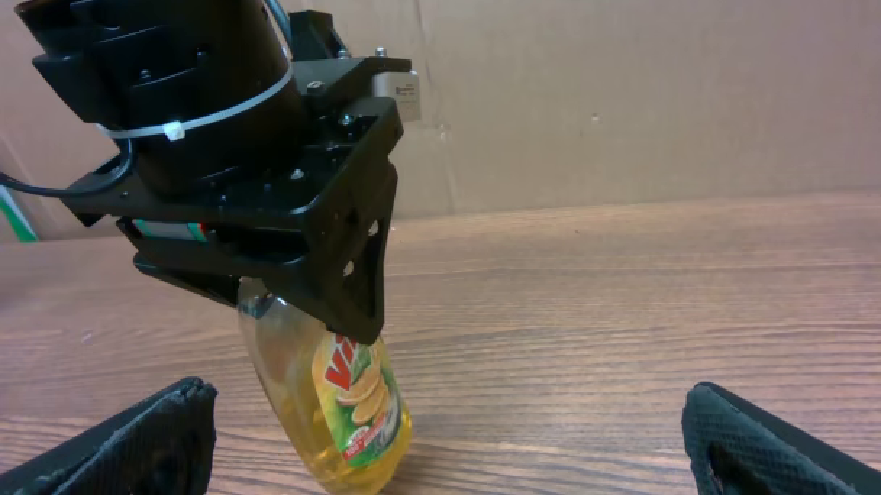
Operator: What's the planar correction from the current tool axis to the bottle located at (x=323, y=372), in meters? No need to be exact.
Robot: To center the bottle located at (x=323, y=372) on the tool axis, the gripper moves 0.06 m to the left and 0.07 m down.
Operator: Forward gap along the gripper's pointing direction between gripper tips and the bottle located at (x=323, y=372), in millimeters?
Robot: 84 mm.
